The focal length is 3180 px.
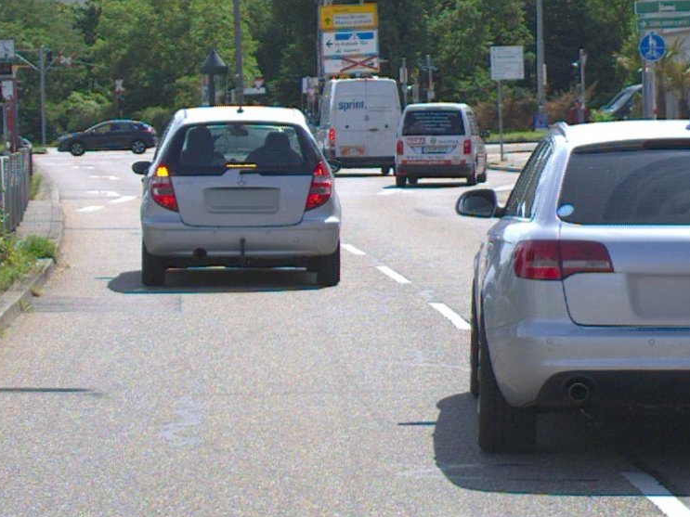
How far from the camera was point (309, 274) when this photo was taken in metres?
28.1

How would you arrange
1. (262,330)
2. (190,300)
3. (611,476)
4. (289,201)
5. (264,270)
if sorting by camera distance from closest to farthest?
(611,476) → (262,330) → (190,300) → (289,201) → (264,270)

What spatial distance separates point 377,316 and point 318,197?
4.37 meters

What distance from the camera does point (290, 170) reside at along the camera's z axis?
2718 cm

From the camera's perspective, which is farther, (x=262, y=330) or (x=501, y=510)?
(x=262, y=330)

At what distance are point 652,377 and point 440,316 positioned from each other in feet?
34.2

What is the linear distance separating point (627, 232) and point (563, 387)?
673 millimetres

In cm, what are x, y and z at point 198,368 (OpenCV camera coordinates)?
(-85, 64, 1840)

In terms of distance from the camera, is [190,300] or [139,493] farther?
[190,300]

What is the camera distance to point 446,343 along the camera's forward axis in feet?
66.1

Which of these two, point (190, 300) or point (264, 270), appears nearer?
point (190, 300)

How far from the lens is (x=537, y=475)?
523 inches

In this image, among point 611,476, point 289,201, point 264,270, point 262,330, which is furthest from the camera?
point 264,270

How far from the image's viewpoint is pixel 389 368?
1853 centimetres

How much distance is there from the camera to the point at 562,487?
12.9 metres

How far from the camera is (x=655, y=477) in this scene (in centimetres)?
1328

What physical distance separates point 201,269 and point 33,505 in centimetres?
1670

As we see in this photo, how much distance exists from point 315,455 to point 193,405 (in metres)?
2.41

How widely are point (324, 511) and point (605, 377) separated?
4.41 ft

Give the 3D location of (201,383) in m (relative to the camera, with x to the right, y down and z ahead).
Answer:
(-0.78, 0.68, 17.51)

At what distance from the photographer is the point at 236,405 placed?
16.3 meters

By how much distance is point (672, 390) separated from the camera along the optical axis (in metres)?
12.6

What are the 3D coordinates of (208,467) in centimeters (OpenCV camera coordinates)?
(-58, 88, 1358)
